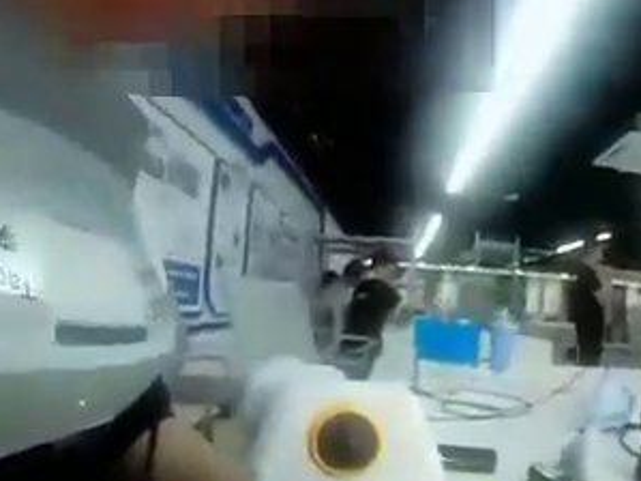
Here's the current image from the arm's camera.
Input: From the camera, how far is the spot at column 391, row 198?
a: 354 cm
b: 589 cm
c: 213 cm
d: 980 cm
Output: b
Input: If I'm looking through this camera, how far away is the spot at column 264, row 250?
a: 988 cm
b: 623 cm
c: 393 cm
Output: c
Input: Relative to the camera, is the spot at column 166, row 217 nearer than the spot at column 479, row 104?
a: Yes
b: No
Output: a
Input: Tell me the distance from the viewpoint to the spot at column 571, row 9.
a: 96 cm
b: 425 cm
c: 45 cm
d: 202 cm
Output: d
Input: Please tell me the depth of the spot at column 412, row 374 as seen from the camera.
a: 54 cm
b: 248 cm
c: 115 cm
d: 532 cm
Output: c
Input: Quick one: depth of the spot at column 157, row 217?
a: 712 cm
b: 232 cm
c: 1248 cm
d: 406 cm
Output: b
